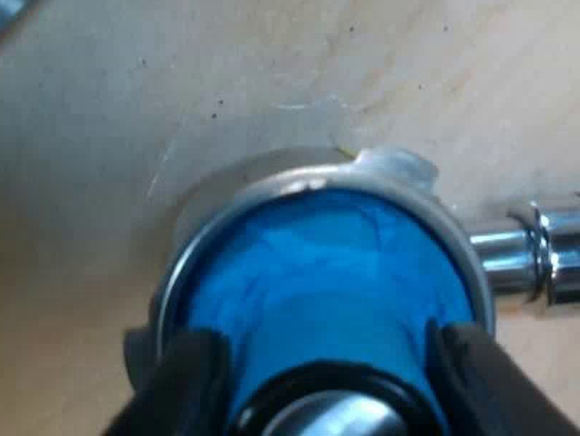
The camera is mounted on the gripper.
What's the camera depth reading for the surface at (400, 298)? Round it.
Approx. 12 centimeters.
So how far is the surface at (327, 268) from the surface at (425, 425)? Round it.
Approx. 4 centimeters.
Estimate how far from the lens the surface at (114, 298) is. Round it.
Approx. 18 centimeters.
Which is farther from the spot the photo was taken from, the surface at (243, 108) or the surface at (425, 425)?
The surface at (243, 108).
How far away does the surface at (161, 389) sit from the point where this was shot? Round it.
Approx. 10 centimeters.
